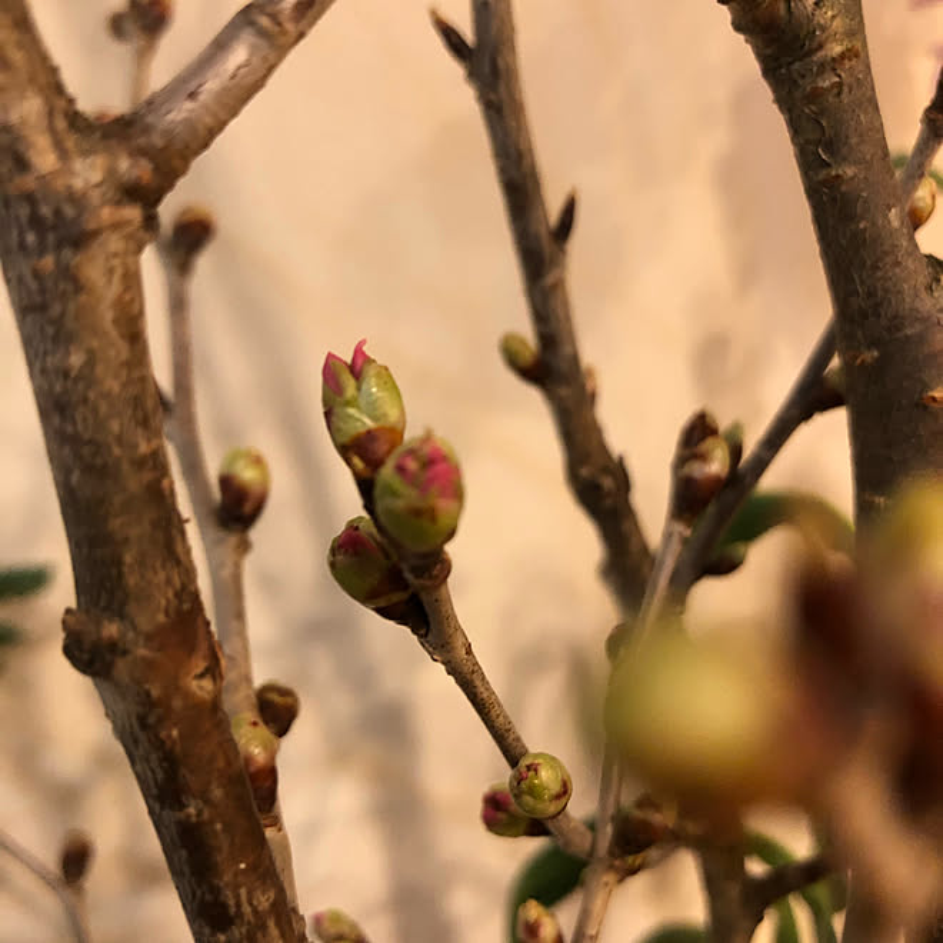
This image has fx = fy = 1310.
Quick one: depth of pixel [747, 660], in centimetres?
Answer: The depth is 6.6 cm.
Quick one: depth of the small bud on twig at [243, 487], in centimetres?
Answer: The depth is 11.7 cm.
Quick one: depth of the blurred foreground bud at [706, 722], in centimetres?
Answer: The depth is 6.4 cm.
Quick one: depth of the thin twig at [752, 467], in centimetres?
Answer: The depth is 10.3 cm.
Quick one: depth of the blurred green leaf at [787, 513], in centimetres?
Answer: The depth is 13.3 cm.
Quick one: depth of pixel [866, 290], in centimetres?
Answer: The depth is 8.6 cm.
